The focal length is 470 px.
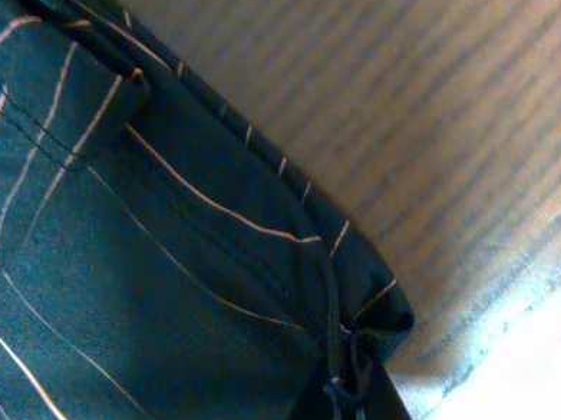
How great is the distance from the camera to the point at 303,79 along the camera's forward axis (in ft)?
0.299

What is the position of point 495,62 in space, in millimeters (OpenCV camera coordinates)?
(40, -28, 83)

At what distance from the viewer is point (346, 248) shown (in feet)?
0.305

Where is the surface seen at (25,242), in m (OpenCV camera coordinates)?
(-0.053, 0.007, 0.106)

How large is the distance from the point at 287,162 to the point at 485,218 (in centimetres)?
4.1

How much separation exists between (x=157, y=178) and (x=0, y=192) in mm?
34

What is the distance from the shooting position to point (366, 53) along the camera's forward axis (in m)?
0.088

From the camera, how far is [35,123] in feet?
0.336

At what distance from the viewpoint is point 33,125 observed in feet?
0.336

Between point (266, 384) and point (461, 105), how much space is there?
0.070 m

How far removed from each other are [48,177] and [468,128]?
0.086 metres

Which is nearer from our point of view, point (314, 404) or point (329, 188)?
point (314, 404)

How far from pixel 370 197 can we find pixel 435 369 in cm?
3.9

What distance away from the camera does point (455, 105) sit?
8.6 centimetres

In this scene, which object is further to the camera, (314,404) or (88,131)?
(88,131)

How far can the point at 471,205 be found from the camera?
8.8 cm

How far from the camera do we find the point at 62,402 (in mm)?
110

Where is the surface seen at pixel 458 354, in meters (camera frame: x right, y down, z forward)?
(0.037, 0.030, 0.092)

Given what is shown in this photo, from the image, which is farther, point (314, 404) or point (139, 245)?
point (139, 245)

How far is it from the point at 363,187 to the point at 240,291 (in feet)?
0.110

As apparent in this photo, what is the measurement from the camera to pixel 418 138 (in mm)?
88
